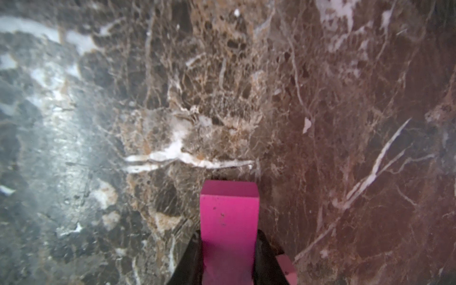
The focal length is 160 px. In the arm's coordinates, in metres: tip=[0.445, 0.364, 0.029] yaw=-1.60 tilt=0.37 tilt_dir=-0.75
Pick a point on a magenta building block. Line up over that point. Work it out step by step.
Magenta building block: at (229, 216)
Going straight down, the gripper lands at: (227, 237)
Offset right in the image ≈ -0.002 m
Offset up in the image ≈ 0.020 m
Image right, in the arm's axes = (cos(yaw), sin(yaw)) = (cos(-1.60), sin(-1.60)) = (-0.029, -1.000)
Image up, in the arm's axes = (-sin(yaw), cos(yaw)) = (1.000, -0.029)
Move = offset right * image right + offset up * image up = -0.002 * (-0.029, -1.000) + 0.020 * (1.000, -0.029) = (0.020, 0.001) m
Goal = tip + move = (0.445, 0.364) + (0.020, 0.001) = (0.465, 0.365) m
Distance to move = sqrt(0.020^2 + 0.001^2) = 0.02002 m
Already lined up (within 0.02 m)? 0.02002 >= 0.02, so no
